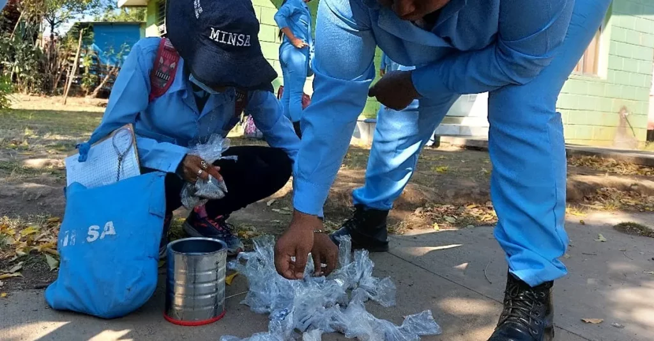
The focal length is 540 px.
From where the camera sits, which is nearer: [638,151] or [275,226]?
[275,226]

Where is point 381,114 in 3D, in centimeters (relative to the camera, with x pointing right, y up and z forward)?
(25, 25, 248)

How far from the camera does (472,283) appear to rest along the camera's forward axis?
7.48 feet

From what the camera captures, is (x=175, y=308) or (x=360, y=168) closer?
(x=175, y=308)

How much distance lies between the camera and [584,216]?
3.66 metres

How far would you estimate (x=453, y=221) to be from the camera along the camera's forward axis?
3350 millimetres

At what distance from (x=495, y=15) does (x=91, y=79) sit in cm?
1569

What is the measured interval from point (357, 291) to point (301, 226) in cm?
48

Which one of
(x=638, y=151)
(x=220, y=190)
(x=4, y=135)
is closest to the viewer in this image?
(x=220, y=190)

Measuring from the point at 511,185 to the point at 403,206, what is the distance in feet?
6.03

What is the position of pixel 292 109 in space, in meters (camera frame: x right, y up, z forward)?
(-0.37, 0.66, 5.80)

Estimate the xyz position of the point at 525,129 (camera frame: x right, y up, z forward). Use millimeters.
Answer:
(605, 124, 1646)

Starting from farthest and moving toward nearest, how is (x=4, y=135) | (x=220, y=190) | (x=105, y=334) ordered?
1. (x=4, y=135)
2. (x=220, y=190)
3. (x=105, y=334)

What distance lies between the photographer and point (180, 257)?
1737 millimetres

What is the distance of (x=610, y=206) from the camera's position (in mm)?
4008

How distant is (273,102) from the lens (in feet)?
8.34

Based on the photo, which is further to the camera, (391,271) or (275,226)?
(275,226)

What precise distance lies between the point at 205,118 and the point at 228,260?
0.64 meters

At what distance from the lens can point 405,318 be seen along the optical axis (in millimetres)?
1847

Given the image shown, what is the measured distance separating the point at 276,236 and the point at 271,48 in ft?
16.3

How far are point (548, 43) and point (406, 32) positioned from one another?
395 millimetres

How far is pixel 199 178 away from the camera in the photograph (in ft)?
6.72

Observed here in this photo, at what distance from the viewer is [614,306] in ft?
6.88
